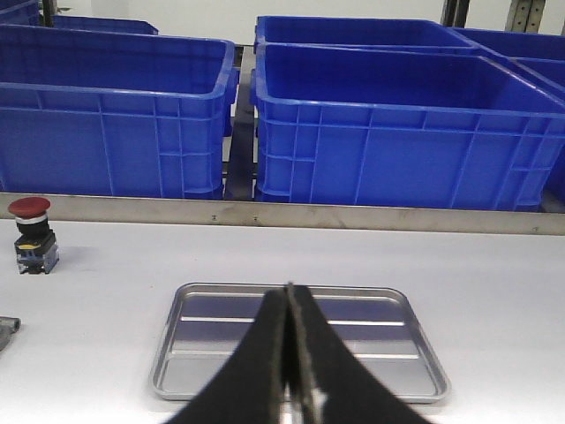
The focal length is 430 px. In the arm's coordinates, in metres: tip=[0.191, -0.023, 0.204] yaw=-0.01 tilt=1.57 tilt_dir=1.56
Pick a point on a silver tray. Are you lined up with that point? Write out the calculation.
Silver tray: pixel (378, 343)
Where the gripper would land if it went straight down: below the image
Offset right in the image ≈ 0.095 m
Offset up in the image ≈ 0.231 m
Image right, in the arm's axes = (cos(yaw), sin(yaw)) = (cos(-0.01), sin(-0.01)) = (1.000, -0.010)
Image up, in the arm's axes = (-sin(yaw), cos(yaw)) = (0.010, 1.000)
Move = offset right × image right + offset up × image up = 0.095 × (1.000, -0.010) + 0.231 × (0.010, 1.000) = (0.097, 0.230) m
Goal = tip + move = (0.191, -0.023) + (0.097, 0.230) = (0.288, 0.207) m
Length of the move = √(0.097² + 0.230²) = 0.250 m
Lined up (within 0.02 m)? 0.250 ≥ 0.02, so no
